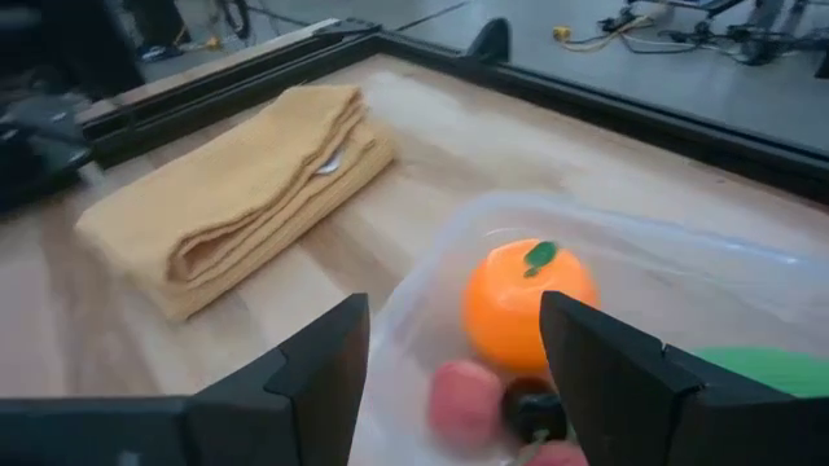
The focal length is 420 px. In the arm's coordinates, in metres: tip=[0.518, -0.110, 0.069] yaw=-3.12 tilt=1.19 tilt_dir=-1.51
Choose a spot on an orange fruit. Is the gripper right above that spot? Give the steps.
Orange fruit: pixel (527, 267)
Spot straight below the gripper: (462, 411)
Offset right in the image ≈ 0.029 m
Offset up in the image ≈ 0.043 m
Image right, in the arm's axes = (cos(yaw), sin(yaw)) = (cos(-3.12), sin(-3.12)) = (-1.000, -0.022)
Image up, in the arm's axes = (-sin(yaw), cos(yaw)) = (0.022, -1.000)
Move = offset right × image right + offset up × image up = 0.029 × (-1.000, -0.022) + 0.043 × (0.022, -1.000) = (-0.028, -0.044) m
New position = tip + move = (0.518, -0.110) + (-0.028, -0.044) = (0.490, -0.154) m
Distance to move = √((-0.028)² + (-0.044)²) = 0.052 m
Lined up (within 0.02 m)? 0.052 ≥ 0.02, so no
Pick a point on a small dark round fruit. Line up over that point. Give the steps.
Small dark round fruit: pixel (531, 403)
Spot straight below the gripper: (462, 411)
Offset right in the image ≈ 0.024 m
Offset up in the image ≈ 0.000 m
Image right, in the arm's axes = (cos(yaw), sin(yaw)) = (cos(-3.12), sin(-3.12)) = (-1.000, -0.022)
Image up, in the arm's axes = (-sin(yaw), cos(yaw)) = (0.022, -1.000)
Move = offset right × image right + offset up × image up = 0.024 × (-1.000, -0.022) + 0.000 × (0.022, -1.000) = (-0.024, -0.001) m
New position = tip + move = (0.518, -0.110) + (-0.024, -0.001) = (0.494, -0.111) m
Distance to move = √((-0.024)² + (-0.001)²) = 0.024 m
Lined up before moving (within 0.02 m)? 0.024 ≥ 0.02, so no
